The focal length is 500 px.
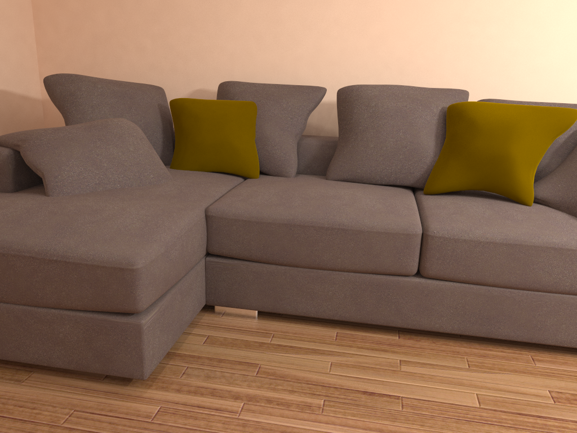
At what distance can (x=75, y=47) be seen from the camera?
3739 millimetres

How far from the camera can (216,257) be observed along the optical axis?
2.41 m

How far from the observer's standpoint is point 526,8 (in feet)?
10.3

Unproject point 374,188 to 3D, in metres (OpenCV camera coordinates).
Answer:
(0.48, -0.16, 2.78)

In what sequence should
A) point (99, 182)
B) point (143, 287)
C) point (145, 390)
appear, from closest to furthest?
point (143, 287) → point (145, 390) → point (99, 182)

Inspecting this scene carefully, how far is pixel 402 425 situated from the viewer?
5.74ft

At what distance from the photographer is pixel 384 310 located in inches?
90.5

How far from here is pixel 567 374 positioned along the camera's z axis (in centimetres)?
208

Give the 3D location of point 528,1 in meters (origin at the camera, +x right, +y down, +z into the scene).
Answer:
(1.50, -1.34, 3.11)

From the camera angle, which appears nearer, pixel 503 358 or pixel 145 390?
pixel 145 390

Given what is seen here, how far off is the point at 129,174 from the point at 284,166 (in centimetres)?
93

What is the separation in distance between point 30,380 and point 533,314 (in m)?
2.09

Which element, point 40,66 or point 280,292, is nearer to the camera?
point 280,292

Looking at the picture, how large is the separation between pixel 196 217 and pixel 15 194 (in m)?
0.90

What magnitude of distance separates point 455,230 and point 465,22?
174cm

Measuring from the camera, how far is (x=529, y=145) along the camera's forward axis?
8.03ft

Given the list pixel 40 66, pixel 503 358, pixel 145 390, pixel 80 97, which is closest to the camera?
pixel 145 390

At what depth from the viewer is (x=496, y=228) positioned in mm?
2149

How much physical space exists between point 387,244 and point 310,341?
56 cm

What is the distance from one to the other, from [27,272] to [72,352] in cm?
35

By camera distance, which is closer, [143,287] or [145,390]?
[143,287]

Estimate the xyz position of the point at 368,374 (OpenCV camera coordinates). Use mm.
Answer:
(328, 642, 2038)

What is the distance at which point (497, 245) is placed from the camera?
2.11 meters
